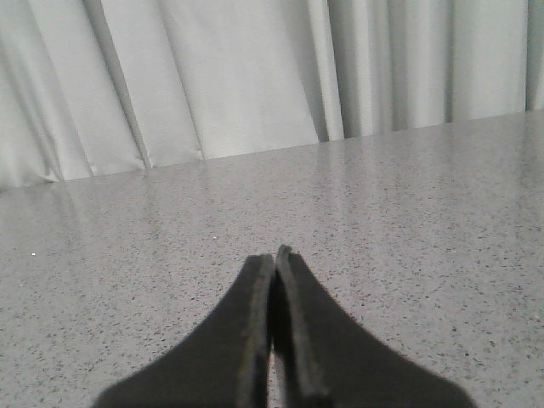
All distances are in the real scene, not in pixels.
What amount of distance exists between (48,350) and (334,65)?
21.66 inches

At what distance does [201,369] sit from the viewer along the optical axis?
6.4 cm

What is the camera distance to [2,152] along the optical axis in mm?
661

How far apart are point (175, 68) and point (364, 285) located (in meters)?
0.478

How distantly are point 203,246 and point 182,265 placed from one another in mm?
34

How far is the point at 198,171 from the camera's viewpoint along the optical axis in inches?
24.78

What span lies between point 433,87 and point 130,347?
0.611 meters

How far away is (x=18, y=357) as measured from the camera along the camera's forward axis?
268 millimetres

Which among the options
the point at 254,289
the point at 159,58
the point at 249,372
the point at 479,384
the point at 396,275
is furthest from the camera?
the point at 159,58

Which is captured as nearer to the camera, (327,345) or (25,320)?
(327,345)

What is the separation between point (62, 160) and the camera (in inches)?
26.58

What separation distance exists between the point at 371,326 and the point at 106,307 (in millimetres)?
191

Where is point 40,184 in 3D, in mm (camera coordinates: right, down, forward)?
(-379, -2, 685)

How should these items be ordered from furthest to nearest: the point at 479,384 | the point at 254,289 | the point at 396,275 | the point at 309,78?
the point at 309,78 → the point at 396,275 → the point at 479,384 → the point at 254,289

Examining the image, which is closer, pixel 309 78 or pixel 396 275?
pixel 396 275

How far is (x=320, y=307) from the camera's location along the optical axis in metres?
0.087

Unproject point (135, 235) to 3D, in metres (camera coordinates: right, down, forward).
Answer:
(-0.141, 0.051, 0.431)

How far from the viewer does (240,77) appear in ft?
2.134

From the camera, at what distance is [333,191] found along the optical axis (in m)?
0.470

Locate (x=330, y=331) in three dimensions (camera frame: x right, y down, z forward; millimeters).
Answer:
(11, 27, 77)

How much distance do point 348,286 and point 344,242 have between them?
66 mm

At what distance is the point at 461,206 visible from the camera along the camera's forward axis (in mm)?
387
